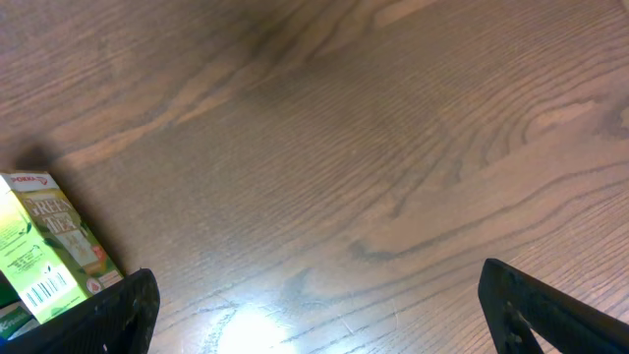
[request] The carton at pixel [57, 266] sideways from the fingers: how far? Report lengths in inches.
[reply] 7.5 to the left
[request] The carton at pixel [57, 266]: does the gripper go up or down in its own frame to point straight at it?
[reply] down
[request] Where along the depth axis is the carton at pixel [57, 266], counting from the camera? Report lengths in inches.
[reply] 9.3
